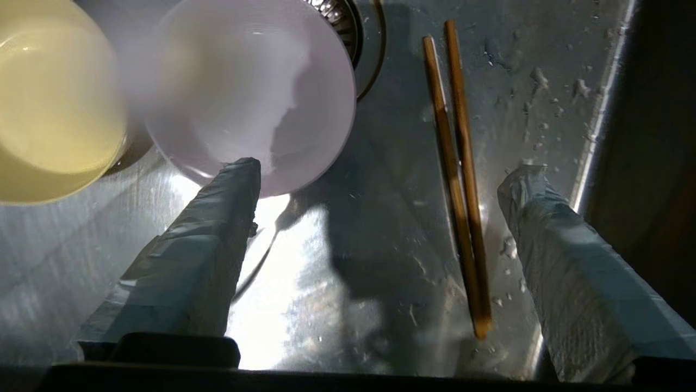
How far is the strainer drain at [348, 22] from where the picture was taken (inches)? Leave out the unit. 9.3
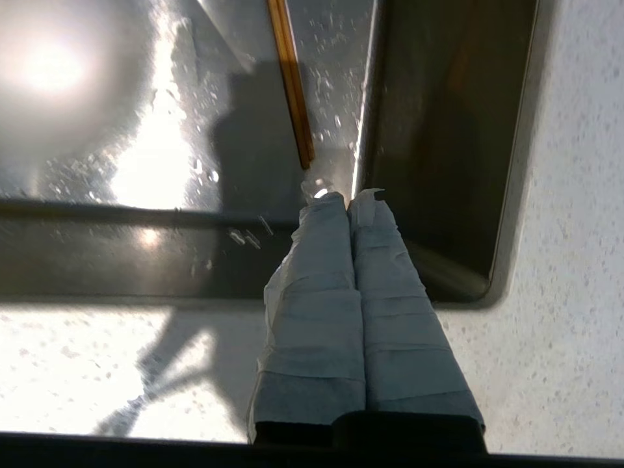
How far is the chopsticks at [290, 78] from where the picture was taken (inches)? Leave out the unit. 15.9
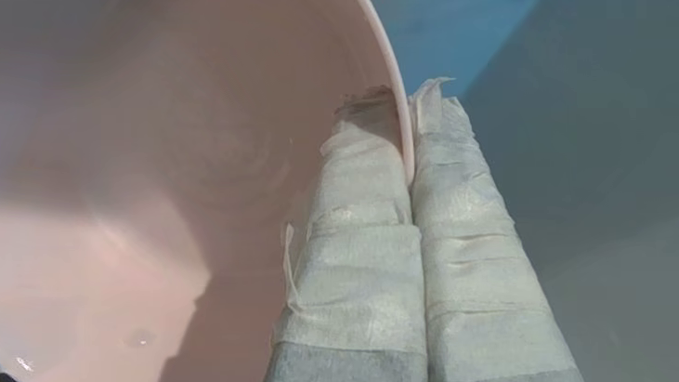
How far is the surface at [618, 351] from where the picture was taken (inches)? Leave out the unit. 13.9
